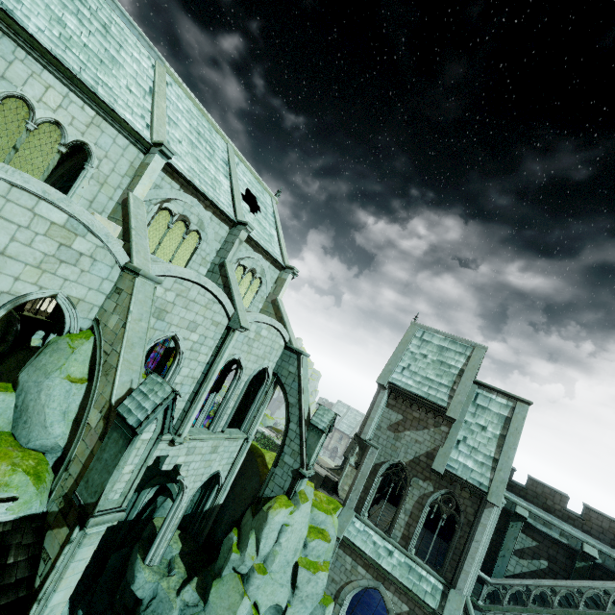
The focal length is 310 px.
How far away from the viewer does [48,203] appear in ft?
28.3

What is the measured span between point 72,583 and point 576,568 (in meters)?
24.3

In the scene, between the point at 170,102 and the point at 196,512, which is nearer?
the point at 170,102

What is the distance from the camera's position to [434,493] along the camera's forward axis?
18.7 m

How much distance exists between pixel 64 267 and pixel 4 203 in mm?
2116

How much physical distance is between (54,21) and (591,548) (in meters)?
34.7

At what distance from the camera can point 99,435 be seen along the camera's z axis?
332 inches

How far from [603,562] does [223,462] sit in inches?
864

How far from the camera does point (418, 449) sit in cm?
1998

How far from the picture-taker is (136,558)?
54.6 feet

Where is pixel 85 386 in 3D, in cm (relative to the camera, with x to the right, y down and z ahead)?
(-690, 246, 954)

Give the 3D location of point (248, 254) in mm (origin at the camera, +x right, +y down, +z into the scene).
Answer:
(-3841, -3466, 19984)

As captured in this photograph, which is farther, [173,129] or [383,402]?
[383,402]

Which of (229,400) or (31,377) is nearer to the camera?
(31,377)

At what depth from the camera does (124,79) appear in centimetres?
1347

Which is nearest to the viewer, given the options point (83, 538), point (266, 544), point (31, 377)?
point (83, 538)

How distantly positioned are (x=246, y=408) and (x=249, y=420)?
802mm

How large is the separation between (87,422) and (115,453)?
188cm

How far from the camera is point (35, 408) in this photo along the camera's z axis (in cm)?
891

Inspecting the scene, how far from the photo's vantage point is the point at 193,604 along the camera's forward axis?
1492 cm

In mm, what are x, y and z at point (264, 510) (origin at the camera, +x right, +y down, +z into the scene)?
(-2229, 10596, 16031)

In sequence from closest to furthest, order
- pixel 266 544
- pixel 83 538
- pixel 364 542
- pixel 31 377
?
1. pixel 83 538
2. pixel 31 377
3. pixel 266 544
4. pixel 364 542

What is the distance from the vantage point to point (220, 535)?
1881 centimetres
